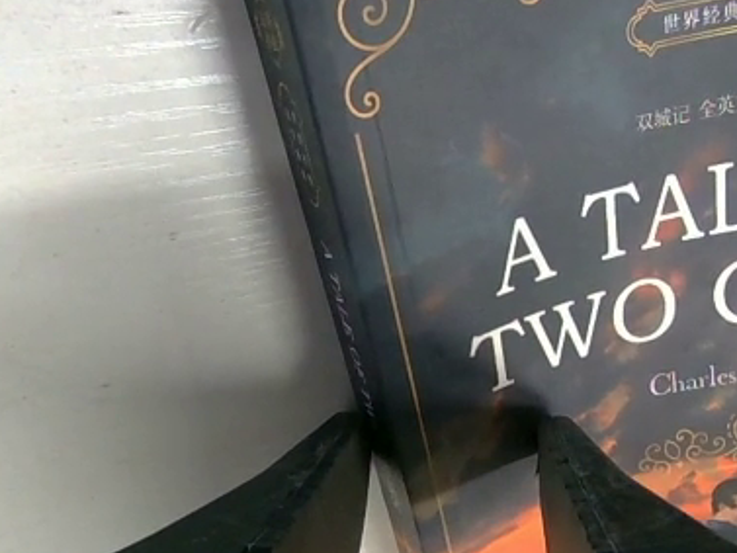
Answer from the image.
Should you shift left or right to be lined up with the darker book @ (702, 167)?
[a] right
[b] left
a

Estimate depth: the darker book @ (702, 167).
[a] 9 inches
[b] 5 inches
b

